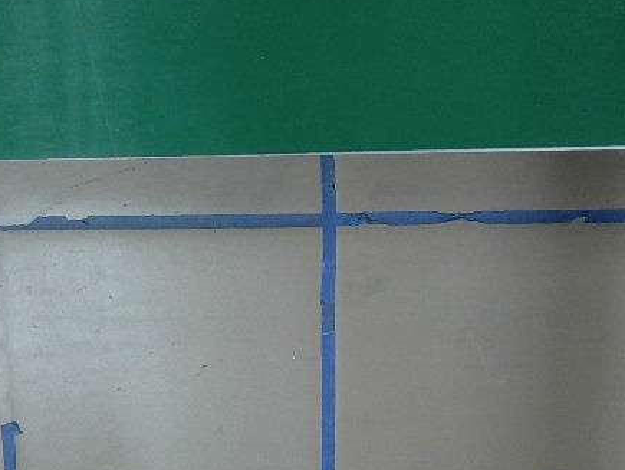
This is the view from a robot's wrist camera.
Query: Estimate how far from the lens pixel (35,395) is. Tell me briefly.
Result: Maybe 49.9 cm.
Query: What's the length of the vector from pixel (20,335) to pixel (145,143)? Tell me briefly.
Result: About 20.2 cm.
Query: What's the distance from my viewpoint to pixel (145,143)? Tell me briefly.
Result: Approximately 39.5 cm.
